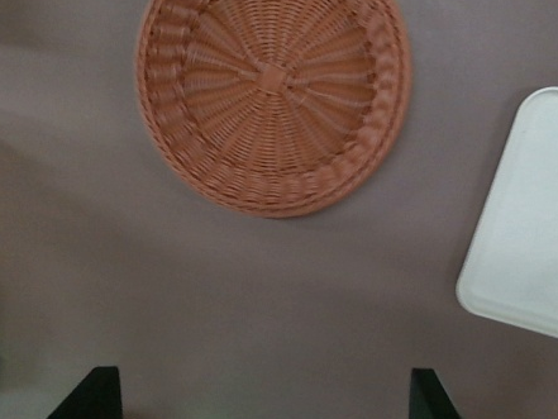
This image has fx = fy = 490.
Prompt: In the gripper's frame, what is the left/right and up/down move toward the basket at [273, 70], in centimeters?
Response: Move 2.1 cm to the left and 15.0 cm up.

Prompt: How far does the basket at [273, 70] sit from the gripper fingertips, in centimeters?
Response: Estimated at 43.6 cm.

